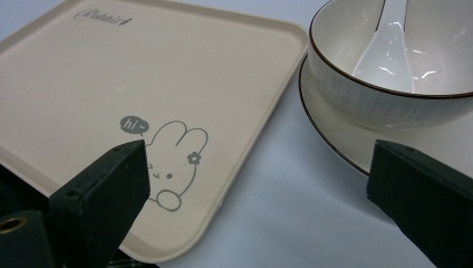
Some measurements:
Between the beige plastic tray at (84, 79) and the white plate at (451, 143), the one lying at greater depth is the beige plastic tray.
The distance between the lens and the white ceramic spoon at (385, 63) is 18 cm.
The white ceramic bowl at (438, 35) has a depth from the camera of 17 cm.
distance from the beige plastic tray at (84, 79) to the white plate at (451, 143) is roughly 34 cm
